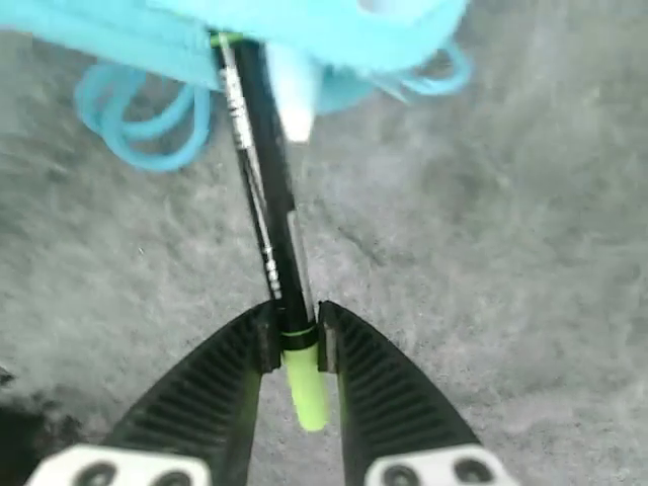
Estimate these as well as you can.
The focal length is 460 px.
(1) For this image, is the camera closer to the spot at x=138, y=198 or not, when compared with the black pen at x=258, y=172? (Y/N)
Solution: N
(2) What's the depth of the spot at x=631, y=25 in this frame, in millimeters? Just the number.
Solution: 157
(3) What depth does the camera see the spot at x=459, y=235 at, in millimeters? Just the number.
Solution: 198
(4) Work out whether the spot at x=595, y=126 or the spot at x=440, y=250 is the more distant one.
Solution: spot at x=440, y=250
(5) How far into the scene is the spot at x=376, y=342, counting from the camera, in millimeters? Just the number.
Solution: 114
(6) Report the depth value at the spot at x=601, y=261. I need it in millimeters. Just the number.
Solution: 202
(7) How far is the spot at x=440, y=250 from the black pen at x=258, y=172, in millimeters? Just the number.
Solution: 118
